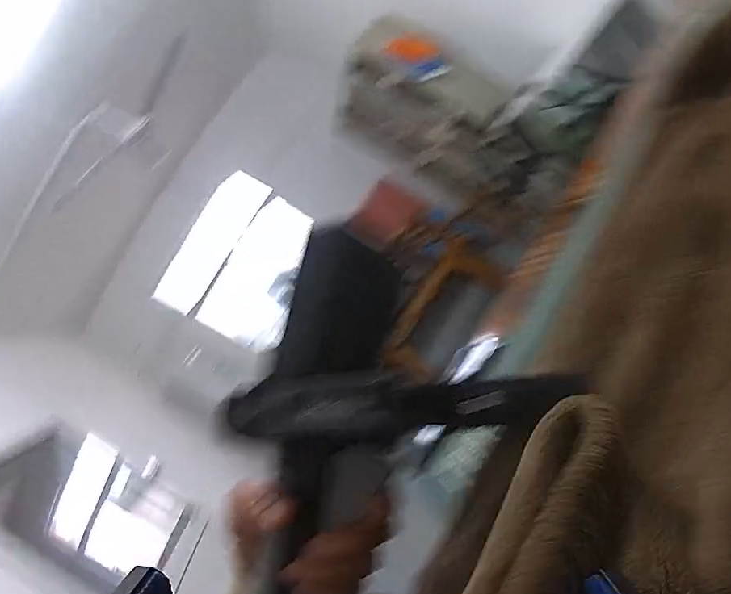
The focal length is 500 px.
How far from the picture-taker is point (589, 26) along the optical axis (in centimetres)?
198.0

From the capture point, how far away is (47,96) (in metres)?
2.40

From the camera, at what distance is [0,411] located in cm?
260.3

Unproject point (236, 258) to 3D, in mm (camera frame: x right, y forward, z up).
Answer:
(-1147, 4380, 376)

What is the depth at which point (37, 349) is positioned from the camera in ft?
11.48

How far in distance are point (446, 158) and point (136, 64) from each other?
241.3cm

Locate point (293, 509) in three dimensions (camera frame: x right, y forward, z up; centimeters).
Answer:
(-4.1, 25.7, -11.8)

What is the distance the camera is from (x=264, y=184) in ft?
14.32

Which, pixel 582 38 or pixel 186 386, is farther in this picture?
pixel 186 386

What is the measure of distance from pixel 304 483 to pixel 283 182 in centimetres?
434.0

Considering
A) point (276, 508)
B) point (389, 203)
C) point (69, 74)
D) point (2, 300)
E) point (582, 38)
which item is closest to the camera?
point (276, 508)

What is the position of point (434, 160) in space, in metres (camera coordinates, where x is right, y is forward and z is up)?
(0.547, 3.932, 1.135)

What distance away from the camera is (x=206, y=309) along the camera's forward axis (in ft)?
14.34

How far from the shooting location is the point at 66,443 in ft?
9.41

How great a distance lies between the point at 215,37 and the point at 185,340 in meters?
2.70

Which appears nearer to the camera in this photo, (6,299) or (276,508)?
(276,508)

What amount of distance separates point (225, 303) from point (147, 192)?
125.2 centimetres

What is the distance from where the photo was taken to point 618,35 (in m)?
2.01

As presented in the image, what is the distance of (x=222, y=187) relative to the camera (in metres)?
4.36

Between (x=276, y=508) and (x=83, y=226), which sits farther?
(x=83, y=226)

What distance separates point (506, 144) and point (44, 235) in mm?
3173

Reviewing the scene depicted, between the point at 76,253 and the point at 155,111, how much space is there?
49.79 inches

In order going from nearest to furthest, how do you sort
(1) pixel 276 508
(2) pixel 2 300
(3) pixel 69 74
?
(1) pixel 276 508 → (3) pixel 69 74 → (2) pixel 2 300
